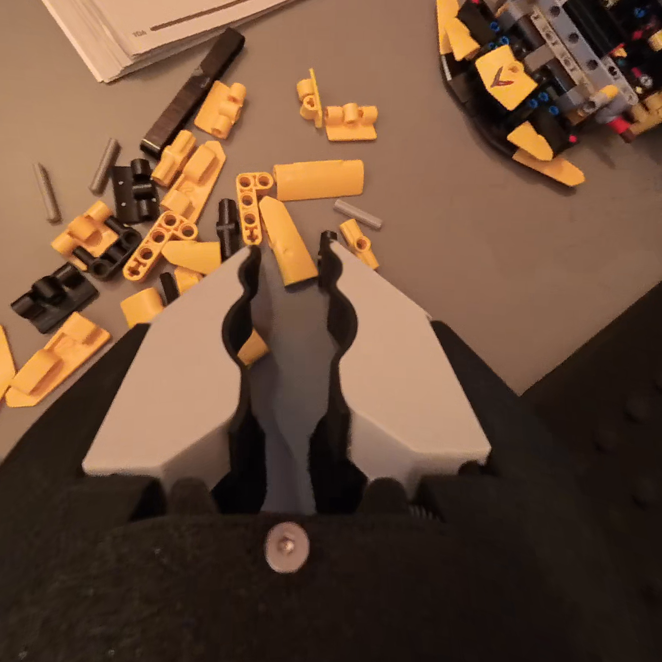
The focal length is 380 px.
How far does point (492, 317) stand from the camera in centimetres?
18.9

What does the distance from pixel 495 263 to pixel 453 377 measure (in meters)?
0.128

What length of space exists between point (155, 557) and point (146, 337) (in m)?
0.050

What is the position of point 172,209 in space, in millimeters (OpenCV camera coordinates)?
(-63, -49, 140)

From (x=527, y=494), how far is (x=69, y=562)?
6.6cm

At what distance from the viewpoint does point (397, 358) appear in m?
0.087

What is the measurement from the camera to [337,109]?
16.2cm

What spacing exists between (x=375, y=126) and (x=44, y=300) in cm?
16.0

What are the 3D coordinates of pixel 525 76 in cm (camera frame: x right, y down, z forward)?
(8.5, -11.3, 16.3)

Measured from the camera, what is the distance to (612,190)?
0.215 meters

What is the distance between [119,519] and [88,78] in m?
0.170

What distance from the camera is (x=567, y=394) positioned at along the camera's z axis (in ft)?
0.592

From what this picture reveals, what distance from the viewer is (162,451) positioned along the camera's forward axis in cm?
6.6

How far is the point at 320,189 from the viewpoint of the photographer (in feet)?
0.530

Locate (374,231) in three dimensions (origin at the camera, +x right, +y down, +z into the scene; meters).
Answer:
(0.019, -0.047, 0.174)

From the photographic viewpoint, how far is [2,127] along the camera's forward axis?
128 mm

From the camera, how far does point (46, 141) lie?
13.3 centimetres
